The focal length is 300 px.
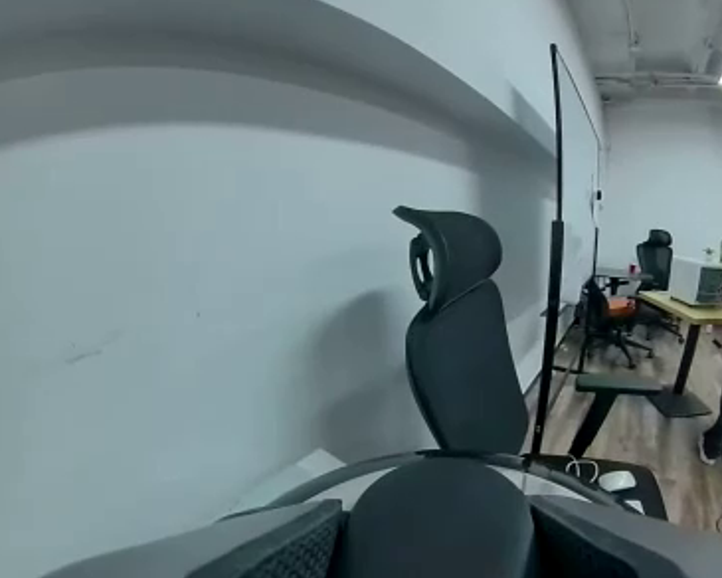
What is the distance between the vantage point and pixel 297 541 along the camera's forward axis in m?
0.058

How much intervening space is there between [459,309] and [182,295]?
0.444 metres

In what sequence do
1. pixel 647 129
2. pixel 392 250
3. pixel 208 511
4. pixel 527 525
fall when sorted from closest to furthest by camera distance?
pixel 527 525 → pixel 208 511 → pixel 392 250 → pixel 647 129

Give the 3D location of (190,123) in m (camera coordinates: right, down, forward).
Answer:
(-0.255, -0.250, 0.422)

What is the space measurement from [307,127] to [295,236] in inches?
8.10

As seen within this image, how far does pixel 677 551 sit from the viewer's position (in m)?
0.022

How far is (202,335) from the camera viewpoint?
453 millimetres

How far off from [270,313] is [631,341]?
2945 mm

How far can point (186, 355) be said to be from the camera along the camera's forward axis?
434 millimetres

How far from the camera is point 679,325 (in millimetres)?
2073

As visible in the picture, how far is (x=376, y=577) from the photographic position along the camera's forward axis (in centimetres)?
5.5

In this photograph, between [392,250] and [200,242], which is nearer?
[200,242]

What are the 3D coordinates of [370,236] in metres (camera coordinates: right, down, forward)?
(0.021, -0.119, 0.689)

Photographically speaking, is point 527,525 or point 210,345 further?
point 210,345

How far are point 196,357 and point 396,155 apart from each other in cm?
60.9

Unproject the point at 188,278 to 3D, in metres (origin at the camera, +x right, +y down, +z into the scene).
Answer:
(-0.256, -0.023, 0.439)

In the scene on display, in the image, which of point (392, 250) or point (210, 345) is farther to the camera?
point (392, 250)

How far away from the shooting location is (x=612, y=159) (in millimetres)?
3104

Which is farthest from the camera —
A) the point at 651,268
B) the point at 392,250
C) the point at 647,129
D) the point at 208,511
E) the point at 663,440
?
the point at 647,129

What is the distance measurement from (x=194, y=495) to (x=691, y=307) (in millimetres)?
2220

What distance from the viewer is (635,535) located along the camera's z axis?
3.2 cm

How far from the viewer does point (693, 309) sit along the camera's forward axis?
1031 millimetres

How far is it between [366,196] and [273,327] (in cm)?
34.4
